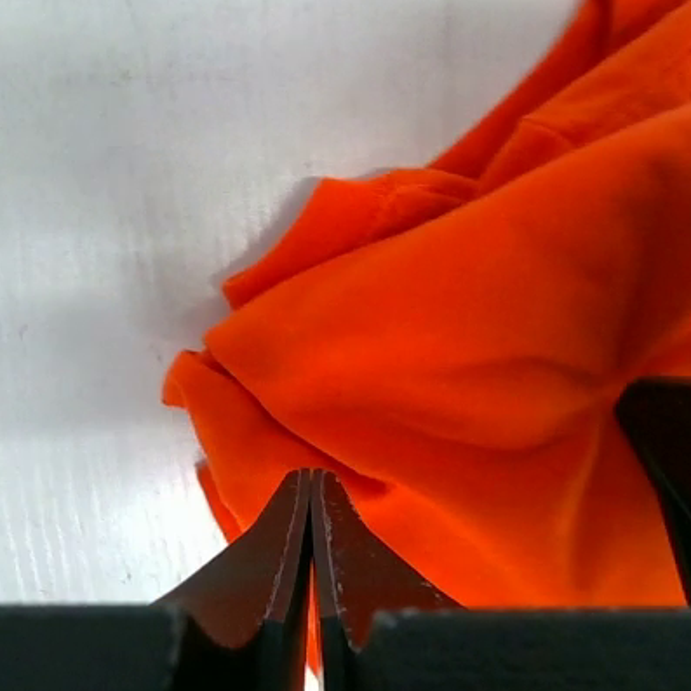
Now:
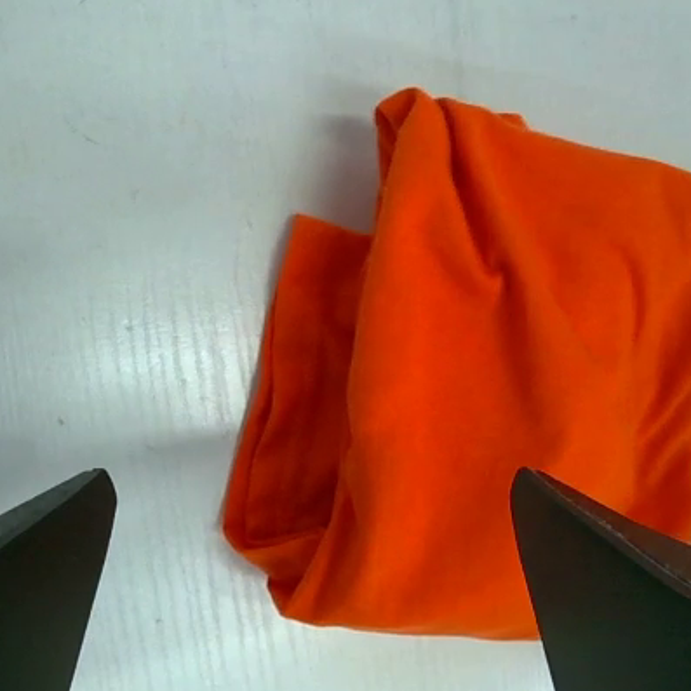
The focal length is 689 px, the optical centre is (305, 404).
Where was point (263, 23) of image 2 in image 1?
[195, 88]
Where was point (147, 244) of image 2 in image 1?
[45, 361]
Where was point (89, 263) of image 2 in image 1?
out of view
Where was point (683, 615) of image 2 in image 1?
on the gripper
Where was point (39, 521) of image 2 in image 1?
on the gripper
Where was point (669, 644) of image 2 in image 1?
on the gripper
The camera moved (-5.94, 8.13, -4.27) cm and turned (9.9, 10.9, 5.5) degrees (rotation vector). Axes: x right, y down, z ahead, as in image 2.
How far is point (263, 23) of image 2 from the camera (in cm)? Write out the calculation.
In image 1: (195, 88)
Lens distortion: small
Without the rotation = (195, 88) rotated by (-9.9, -10.9, -5.5) degrees = (41, 228)
Disparity in x = 41 - 263 = -222 px
Pixels from centre = 41 - 305 = -264 px
Depth = (focal length × move right - pixels from centre × move ahead) / disparity = (689 × (-5.94) - (-264) × (-4.27)) / (-222) = (-4092.66 - 1127.28) / (-222) = -5219.94 / (-222) = 23.5 cm
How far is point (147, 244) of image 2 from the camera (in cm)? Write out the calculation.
In image 1: (45, 361)
Lens distortion: small
Without the rotation = (45, 361) rotated by (-9.9, -10.9, -5.5) degrees = (-119, 517)
Disparity in y = 517 - 244 = 273 px
Pixels from centre = 517 - 404 = 113 px
Depth = (focal length × move down - pixels from centre × move ahead) / disparity = (689 × 8.13 - 113 × (-4.27)) / 273 = (5601.57 - (-482.51)) / 273 = 6084.08 / 273 = 22.3 cm
